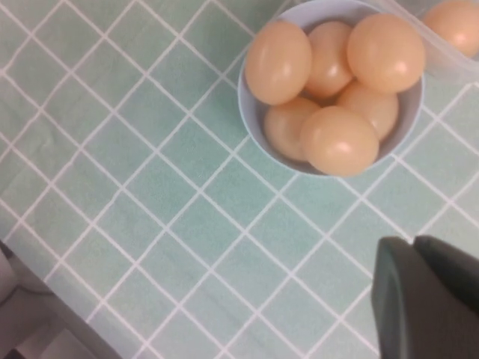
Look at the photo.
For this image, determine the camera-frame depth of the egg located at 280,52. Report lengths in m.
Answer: 0.285 metres
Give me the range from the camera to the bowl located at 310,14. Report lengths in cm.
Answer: 31.3 centimetres
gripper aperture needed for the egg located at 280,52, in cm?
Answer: 4.2 centimetres
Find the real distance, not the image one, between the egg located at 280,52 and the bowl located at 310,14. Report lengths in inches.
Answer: 2.0 inches
